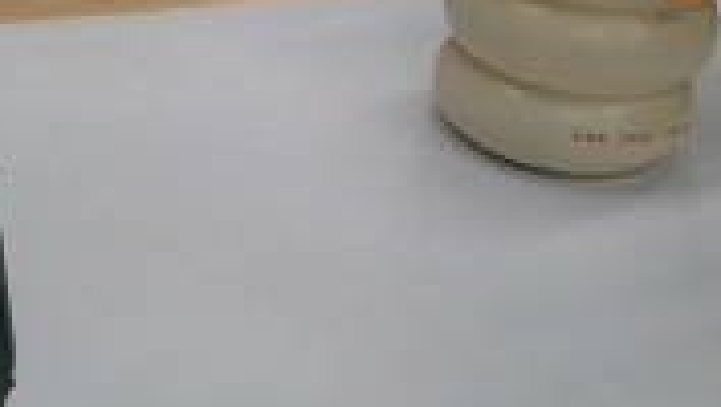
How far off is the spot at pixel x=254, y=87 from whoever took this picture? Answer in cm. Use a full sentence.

From the lens, the spot at pixel x=254, y=87 is about 37.1 cm away.

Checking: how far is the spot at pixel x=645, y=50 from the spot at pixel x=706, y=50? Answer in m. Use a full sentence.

A string stretched from the spot at pixel x=645, y=50 to the spot at pixel x=706, y=50 would measure 0.030 m.

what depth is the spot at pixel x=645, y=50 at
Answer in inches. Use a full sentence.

From where the picture was taken, the spot at pixel x=645, y=50 is about 11.8 in away.

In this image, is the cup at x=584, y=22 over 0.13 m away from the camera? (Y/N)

Y.

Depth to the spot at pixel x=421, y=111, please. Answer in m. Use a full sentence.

The z-distance from the camera to the spot at pixel x=421, y=111 is 0.367 m.

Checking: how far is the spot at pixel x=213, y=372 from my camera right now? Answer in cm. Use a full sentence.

The distance between the lens and the spot at pixel x=213, y=372 is 23.0 cm.

